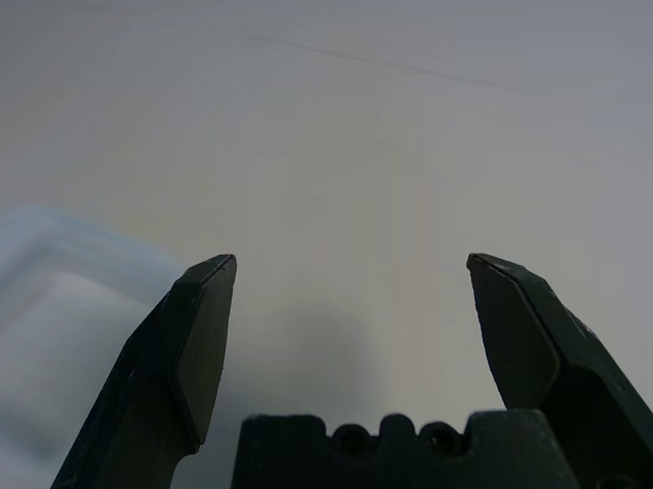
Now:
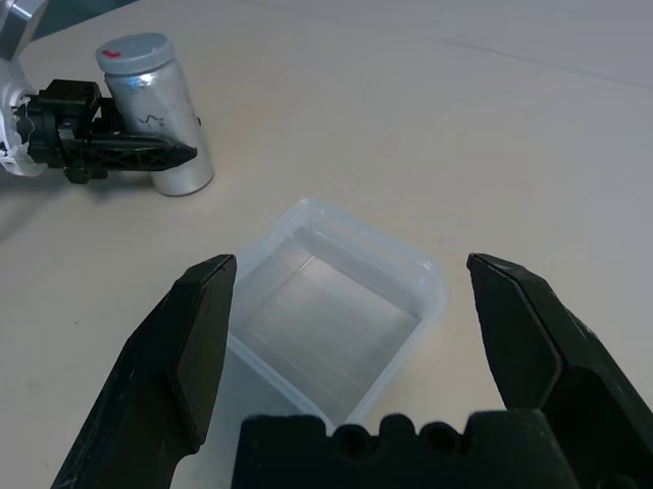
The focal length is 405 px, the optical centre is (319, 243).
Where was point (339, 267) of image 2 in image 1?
[96, 272]
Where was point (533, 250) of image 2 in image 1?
[302, 223]
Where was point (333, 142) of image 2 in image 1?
[106, 139]
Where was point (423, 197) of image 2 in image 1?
[199, 185]
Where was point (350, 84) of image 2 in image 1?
[132, 78]
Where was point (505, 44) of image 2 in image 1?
[292, 33]
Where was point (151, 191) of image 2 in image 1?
out of view
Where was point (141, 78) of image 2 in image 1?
out of view
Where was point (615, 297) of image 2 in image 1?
[372, 255]
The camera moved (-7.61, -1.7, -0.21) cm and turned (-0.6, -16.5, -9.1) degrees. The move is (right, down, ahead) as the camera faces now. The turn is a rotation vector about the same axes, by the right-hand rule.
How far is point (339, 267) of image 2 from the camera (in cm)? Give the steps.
Match in image 1: (96, 272)
Lens distortion: small
Corrected for the turn = (96, 272) rotated by (0.6, 16.5, 9.1) degrees = (229, 242)
Disparity in x = 229 - 339 = -110 px
Pixels from centre = 229 - 319 = -90 px
Depth = (focal length * move right - pixels from centre * move ahead) / disparity = (405 * (-7.61) - (-90) * (-0.21)) / (-110) = (-3082.05 - 18.9) / (-110) = -3100.95 / (-110) = 28.2 cm
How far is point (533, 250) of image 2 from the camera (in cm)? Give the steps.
Match in image 1: (302, 223)
Lens distortion: small
Corrected for the turn = (302, 223) rotated by (0.6, 16.5, 9.1) degrees = (424, 225)
Disparity in x = 424 - 533 = -109 px
Pixels from centre = 424 - 319 = 105 px
Depth = (focal length * move right - pixels from centre * move ahead) / disparity = (405 * (-7.61) - 105 * (-0.21)) / (-109) = (-3082.05 - (-22.05)) / (-109) = -3060 / (-109) = 28.1 cm
